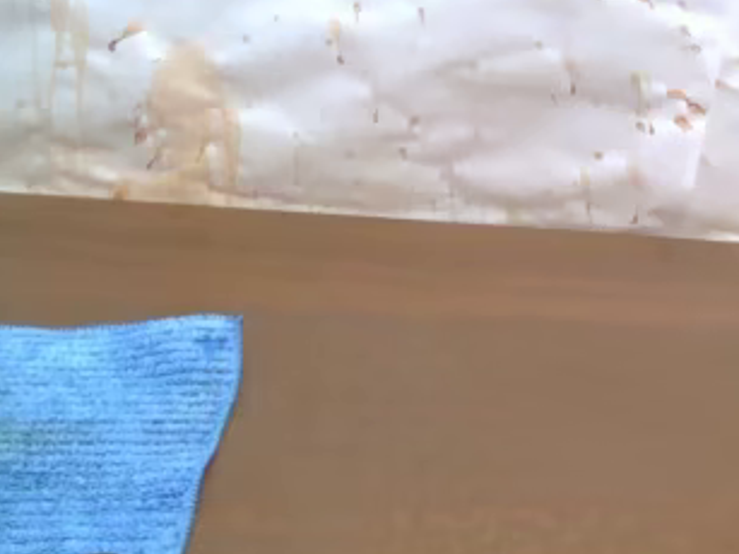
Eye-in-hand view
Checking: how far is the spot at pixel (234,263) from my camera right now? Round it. Around 0.53 m.
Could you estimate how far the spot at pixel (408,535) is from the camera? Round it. Around 0.32 m.
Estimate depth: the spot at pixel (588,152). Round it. Around 0.59 m.
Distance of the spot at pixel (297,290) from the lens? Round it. Around 0.51 m.
